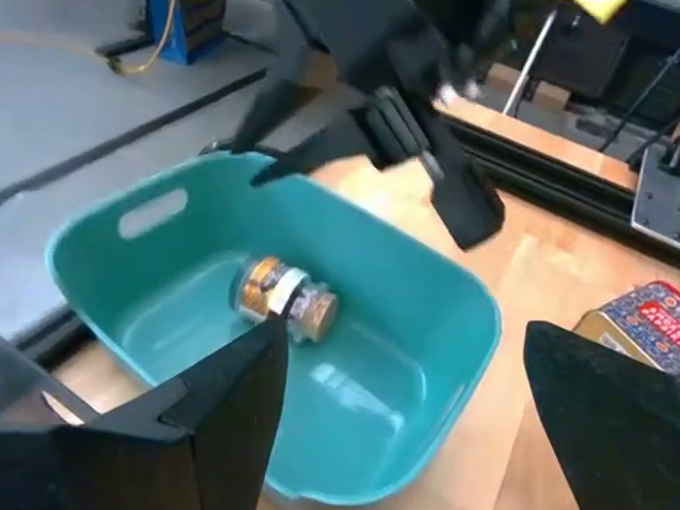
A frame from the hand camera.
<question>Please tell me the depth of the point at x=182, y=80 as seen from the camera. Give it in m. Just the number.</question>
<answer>2.34</answer>
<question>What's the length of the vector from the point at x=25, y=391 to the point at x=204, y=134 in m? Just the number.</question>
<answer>1.96</answer>
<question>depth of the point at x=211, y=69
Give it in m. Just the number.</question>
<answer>2.49</answer>
